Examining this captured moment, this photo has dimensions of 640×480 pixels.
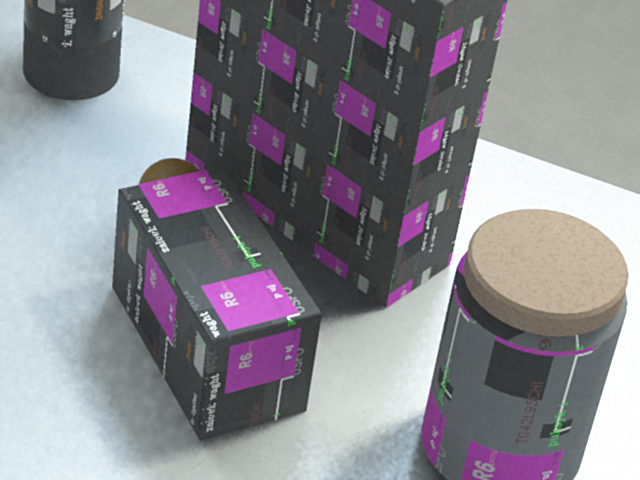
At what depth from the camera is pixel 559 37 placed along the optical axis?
297.4 cm

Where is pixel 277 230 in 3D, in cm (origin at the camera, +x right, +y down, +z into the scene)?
(-2.5, -0.5, 115.6)

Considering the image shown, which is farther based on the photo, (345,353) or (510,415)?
(345,353)

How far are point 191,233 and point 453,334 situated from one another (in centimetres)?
15.4

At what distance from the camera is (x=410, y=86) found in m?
1.023

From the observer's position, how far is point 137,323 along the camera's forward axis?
3.531 feet

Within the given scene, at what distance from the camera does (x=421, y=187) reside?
1.068 metres

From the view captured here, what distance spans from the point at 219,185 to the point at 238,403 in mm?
122

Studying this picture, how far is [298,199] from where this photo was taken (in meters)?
1.128

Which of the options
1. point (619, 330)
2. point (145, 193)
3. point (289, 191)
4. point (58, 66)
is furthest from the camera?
point (58, 66)

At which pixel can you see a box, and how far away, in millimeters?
(214, 302), 999 millimeters

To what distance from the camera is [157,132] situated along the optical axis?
3.969 feet

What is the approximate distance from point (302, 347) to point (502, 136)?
179.5cm

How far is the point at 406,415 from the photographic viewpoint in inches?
41.61

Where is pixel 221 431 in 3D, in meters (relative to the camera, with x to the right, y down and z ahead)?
(-0.051, 0.098, 1.028)

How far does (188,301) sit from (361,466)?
0.411ft

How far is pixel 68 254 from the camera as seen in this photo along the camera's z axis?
112.0 cm

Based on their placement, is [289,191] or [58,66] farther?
[58,66]
